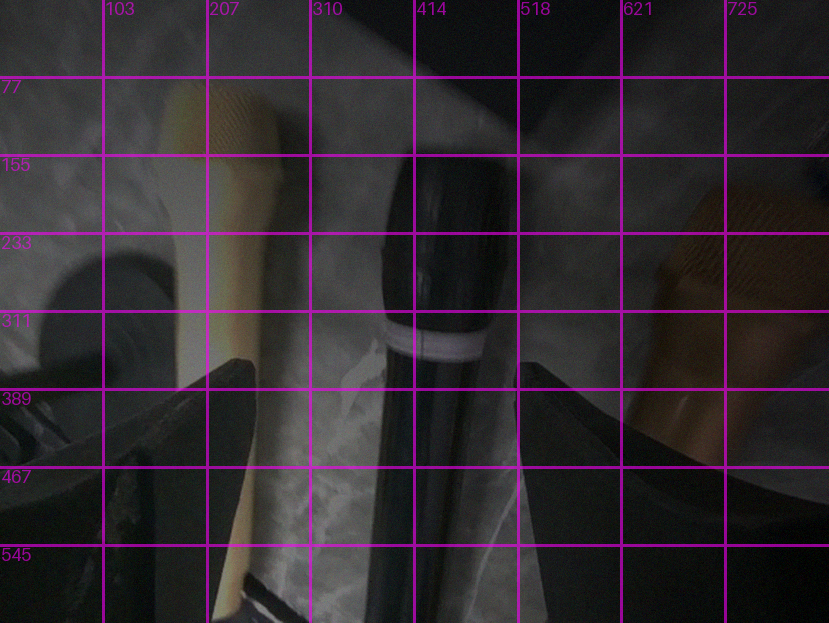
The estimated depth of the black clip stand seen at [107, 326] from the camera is 30.4 cm.
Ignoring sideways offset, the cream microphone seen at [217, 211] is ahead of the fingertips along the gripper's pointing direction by 9.9 cm.
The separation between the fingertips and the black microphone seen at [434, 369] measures 7.2 cm.
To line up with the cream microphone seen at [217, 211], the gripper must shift left.
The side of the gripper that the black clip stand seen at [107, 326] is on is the left.
